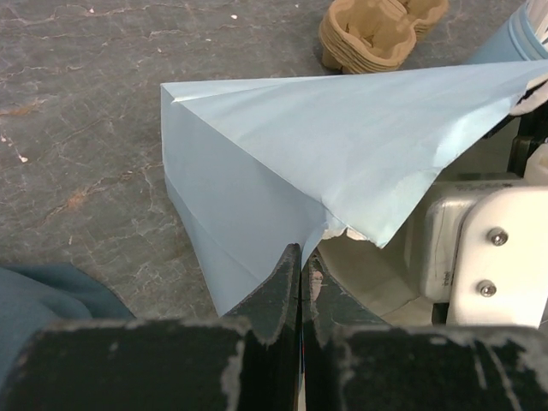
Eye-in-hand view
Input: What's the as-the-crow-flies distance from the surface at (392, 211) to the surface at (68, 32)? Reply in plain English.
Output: The straight-line distance between the surface at (392, 211) and the surface at (68, 32) is 41.8 cm.
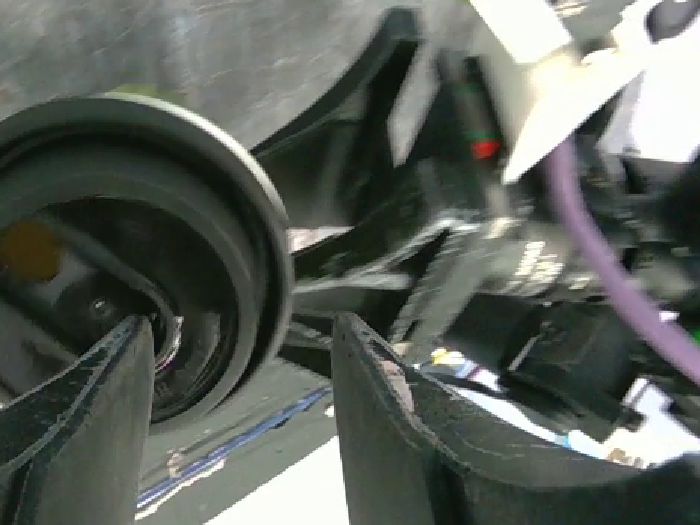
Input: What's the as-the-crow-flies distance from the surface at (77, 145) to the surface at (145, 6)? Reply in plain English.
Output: The straight-line distance between the surface at (77, 145) and the surface at (145, 6) is 14.0 cm.
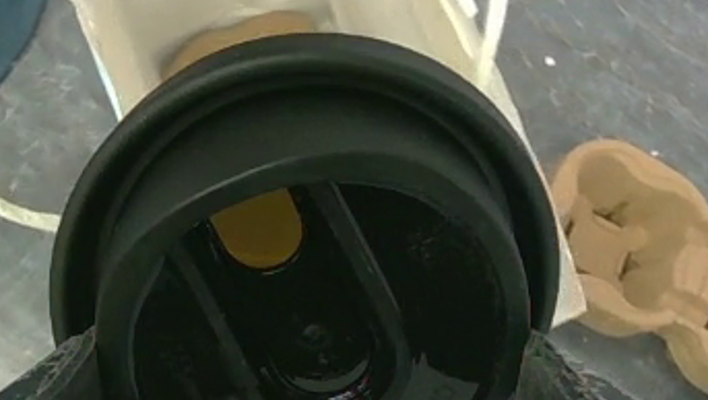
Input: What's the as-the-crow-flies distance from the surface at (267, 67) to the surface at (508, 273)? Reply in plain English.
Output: The straight-line distance between the surface at (267, 67) and the surface at (508, 273) is 4.8 cm.
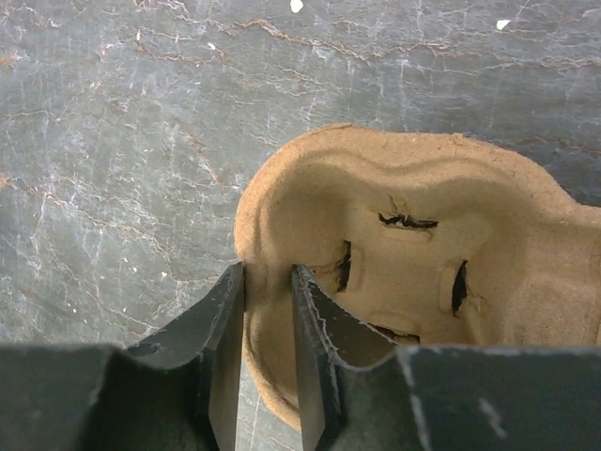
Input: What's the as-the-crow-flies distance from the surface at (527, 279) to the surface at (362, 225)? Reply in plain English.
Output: The straight-line distance between the surface at (527, 279) and the surface at (362, 225) is 6.5 cm.
